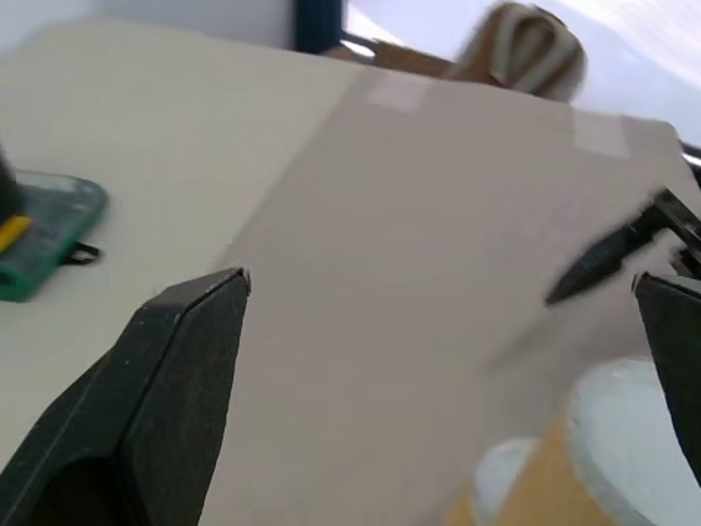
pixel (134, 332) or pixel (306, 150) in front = Pixel (134, 332).
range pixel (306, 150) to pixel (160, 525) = 0.505 m.
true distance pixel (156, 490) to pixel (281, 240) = 0.376 m.
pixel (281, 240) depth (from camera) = 0.439 m.
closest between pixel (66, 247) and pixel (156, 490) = Pixel (156, 490).
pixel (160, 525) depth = 0.068 m.
